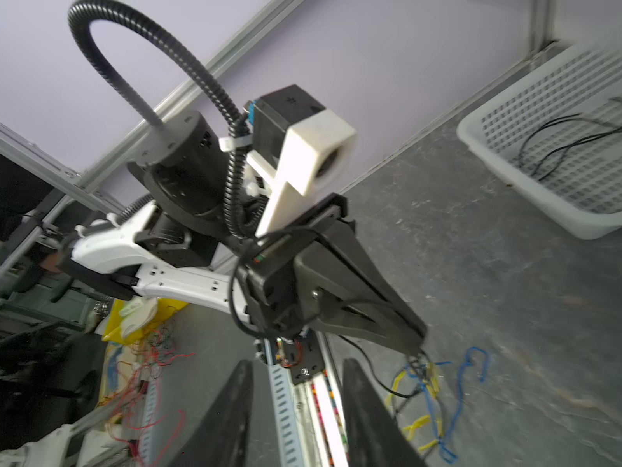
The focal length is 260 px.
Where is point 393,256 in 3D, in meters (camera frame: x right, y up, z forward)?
(0.161, -0.041, 0.524)

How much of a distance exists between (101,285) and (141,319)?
1.192 ft

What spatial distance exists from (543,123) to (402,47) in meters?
0.30

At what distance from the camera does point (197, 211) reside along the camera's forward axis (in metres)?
0.20

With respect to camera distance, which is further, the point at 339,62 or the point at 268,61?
the point at 339,62

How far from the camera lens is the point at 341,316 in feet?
0.60

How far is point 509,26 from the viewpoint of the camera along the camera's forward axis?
603mm

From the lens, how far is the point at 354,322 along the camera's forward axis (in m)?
0.18

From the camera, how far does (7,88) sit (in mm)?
419

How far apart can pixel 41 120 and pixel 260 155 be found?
1.982 feet

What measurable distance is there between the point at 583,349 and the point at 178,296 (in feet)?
1.84

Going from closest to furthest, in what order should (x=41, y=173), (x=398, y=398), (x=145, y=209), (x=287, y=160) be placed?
(x=287, y=160) < (x=145, y=209) < (x=398, y=398) < (x=41, y=173)

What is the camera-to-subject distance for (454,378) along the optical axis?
1.256 ft

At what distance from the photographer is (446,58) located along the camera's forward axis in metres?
0.61

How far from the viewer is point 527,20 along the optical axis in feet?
1.98

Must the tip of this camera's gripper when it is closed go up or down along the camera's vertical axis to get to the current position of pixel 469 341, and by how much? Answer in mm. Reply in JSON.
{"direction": "down", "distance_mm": 99}

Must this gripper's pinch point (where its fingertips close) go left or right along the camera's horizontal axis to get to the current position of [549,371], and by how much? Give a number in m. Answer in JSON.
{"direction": "right", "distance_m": 0.295}

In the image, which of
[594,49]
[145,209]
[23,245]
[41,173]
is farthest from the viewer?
[23,245]

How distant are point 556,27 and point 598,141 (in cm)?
34.3

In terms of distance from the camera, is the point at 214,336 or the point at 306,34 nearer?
the point at 306,34

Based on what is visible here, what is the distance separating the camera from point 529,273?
40.1cm

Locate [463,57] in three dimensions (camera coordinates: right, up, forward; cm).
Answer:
(35.5, 38.6, 61.9)

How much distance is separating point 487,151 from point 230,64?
1.507 ft

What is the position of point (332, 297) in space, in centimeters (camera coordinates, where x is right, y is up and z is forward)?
(1.4, -4.0, 17.7)

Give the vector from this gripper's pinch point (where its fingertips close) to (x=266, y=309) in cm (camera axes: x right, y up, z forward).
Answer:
(-2.3, 0.2, 7.4)

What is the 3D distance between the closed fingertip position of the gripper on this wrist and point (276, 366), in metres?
0.48

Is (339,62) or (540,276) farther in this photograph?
(339,62)
